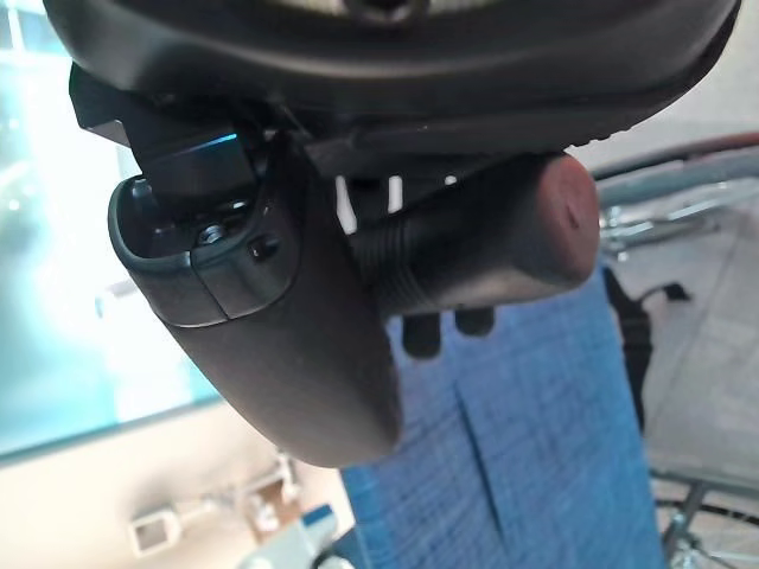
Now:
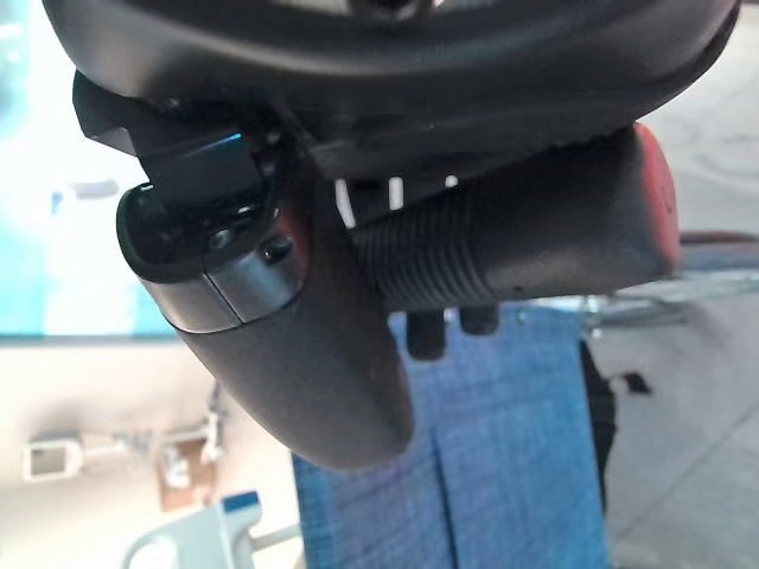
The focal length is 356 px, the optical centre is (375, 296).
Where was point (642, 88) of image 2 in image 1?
on the gripper
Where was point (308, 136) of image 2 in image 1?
on the gripper
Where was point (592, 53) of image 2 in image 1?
on the gripper
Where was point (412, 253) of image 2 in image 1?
moved
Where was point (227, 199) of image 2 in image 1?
on the gripper
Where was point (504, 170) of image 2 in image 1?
on the gripper
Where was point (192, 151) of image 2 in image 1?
on the gripper
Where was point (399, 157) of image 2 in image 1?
on the gripper
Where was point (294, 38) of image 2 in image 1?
on the gripper
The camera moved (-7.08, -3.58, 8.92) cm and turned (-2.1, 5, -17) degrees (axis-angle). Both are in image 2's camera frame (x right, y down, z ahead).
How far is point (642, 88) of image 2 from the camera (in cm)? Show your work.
Match in image 1: it moves with the camera, so can't triangulate
Depth ≈ 5.0 cm
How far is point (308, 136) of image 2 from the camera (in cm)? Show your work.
Match in image 1: it moves with the camera, so can't triangulate
Depth ≈ 6.2 cm
